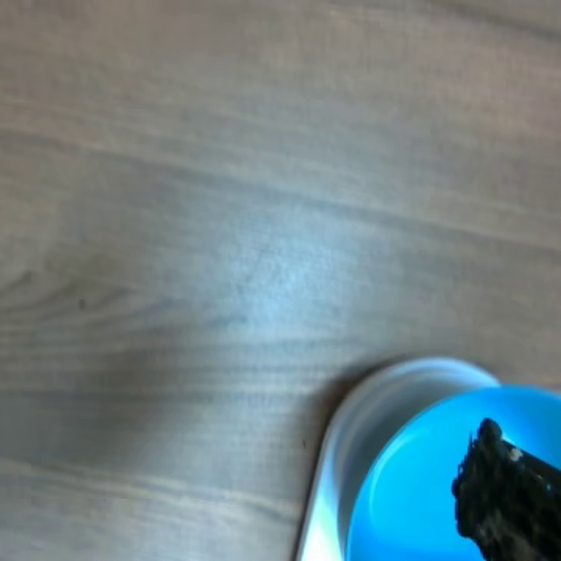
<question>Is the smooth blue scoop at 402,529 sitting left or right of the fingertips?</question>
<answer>That's right.</answer>
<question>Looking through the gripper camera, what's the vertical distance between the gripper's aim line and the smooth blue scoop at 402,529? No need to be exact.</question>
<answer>Target offset 21cm down.</answer>
